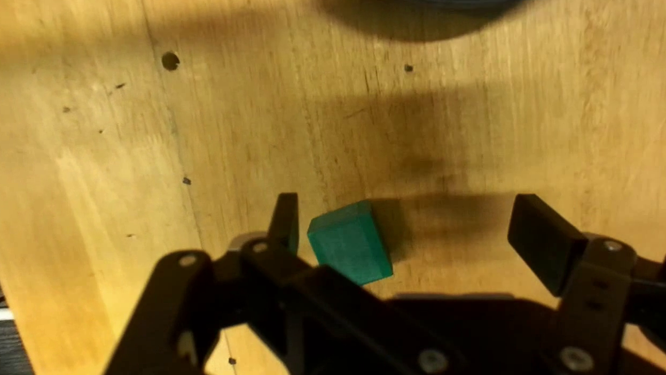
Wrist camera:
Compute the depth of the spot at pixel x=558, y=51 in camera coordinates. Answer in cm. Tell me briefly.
The spot at pixel x=558, y=51 appears at a camera distance of 21.1 centimeters.
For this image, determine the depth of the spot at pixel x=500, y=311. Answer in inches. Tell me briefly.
Seen from the camera, the spot at pixel x=500, y=311 lies at a depth of 3.5 inches.
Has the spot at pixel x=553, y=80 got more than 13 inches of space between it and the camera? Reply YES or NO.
NO
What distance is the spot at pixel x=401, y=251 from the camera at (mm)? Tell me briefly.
From where the picture was taken, the spot at pixel x=401, y=251 is about 240 millimeters away.
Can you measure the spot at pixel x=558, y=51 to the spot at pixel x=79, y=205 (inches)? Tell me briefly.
Between the spot at pixel x=558, y=51 and the spot at pixel x=79, y=205, the distance is 11.6 inches.
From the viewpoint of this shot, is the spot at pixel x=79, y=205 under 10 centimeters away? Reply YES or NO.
NO
